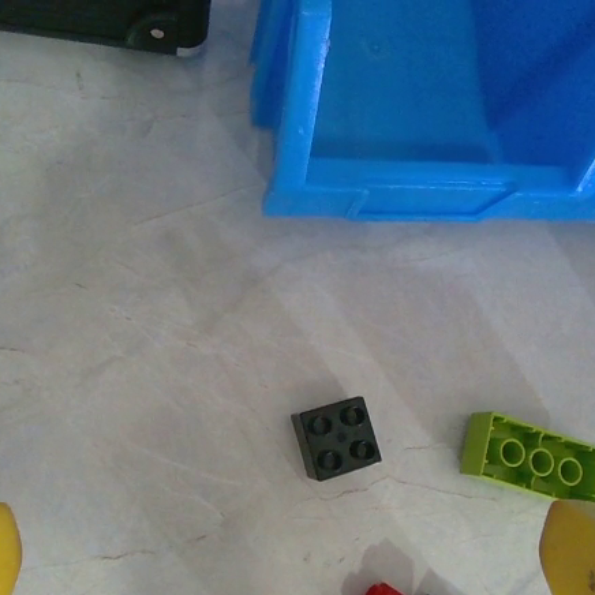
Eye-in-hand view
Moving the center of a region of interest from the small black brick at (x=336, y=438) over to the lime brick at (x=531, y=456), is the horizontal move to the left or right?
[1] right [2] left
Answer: [1] right
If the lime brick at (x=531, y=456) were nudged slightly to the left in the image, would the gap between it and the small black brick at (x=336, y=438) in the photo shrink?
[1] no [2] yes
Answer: [2] yes
